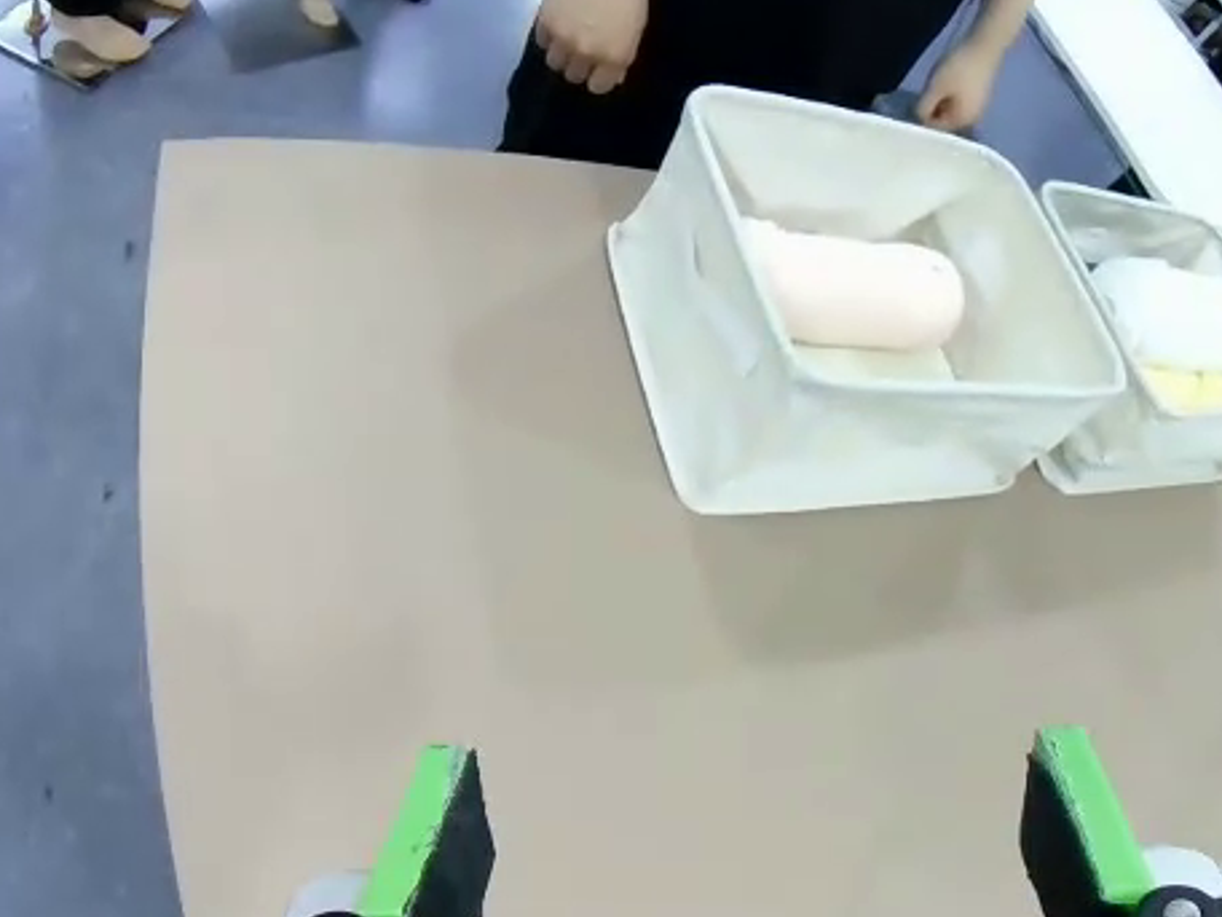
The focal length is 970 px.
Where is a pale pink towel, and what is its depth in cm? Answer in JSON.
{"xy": [856, 293], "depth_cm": 62.9}
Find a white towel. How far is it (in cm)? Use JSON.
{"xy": [1180, 309], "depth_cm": 73.1}
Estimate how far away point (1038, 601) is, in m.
0.655
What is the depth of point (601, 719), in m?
0.475
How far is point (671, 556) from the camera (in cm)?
53.8
